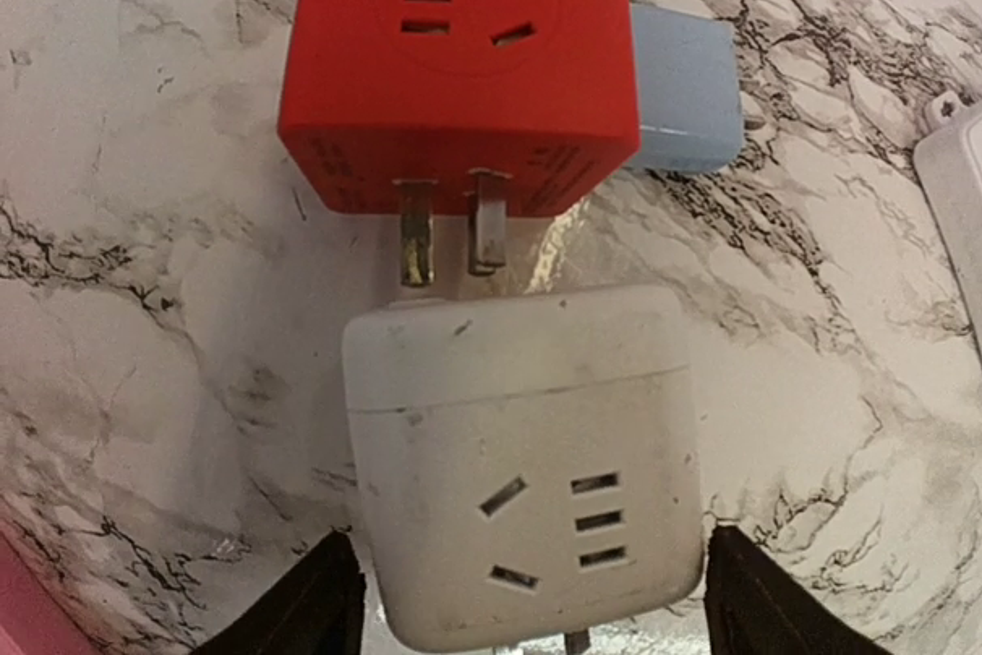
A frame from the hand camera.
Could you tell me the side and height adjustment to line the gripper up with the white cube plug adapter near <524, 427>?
Move the gripper 0.002 m to the left and 0.033 m up.
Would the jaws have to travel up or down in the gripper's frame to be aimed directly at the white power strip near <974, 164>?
In the gripper's frame, pointing straight at the white power strip near <974, 164> requires the gripper to move up.
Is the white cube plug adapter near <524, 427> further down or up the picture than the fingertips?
In the picture, the white cube plug adapter near <524, 427> appears further up.
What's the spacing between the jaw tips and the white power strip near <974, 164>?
Distance is 0.188 m.
